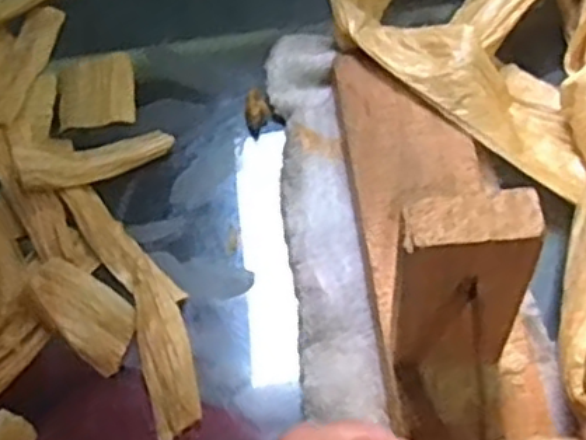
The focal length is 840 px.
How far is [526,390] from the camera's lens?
1.134 feet

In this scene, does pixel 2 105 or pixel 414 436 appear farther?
pixel 2 105

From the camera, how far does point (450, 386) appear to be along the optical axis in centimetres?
34.5

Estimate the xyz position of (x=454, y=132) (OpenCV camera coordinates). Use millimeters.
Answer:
(77, -42, 413)

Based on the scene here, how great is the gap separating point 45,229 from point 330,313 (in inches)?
5.64

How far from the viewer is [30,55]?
1.529 ft

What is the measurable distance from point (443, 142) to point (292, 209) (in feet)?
0.259

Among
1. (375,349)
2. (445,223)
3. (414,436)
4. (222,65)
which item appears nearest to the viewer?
(445,223)

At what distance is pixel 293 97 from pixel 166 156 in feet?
0.244

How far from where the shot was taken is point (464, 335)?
12.82 inches

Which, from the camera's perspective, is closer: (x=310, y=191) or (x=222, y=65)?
(x=310, y=191)

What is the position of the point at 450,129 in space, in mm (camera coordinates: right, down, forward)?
(75, -43, 413)

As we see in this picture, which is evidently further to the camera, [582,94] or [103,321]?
[582,94]

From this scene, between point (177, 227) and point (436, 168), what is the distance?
12.7 cm

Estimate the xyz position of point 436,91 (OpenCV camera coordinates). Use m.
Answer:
(0.069, -0.062, 0.417)

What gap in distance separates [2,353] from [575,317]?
245 millimetres

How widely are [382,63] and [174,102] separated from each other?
113 millimetres

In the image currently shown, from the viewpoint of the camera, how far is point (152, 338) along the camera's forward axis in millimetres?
366

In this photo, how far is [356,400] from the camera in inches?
14.27

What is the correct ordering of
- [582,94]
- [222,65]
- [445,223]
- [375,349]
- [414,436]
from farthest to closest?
1. [222,65]
2. [582,94]
3. [375,349]
4. [414,436]
5. [445,223]

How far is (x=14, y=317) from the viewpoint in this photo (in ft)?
1.242

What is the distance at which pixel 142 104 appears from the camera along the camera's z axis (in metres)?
0.453

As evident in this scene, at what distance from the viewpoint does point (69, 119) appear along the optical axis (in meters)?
0.447
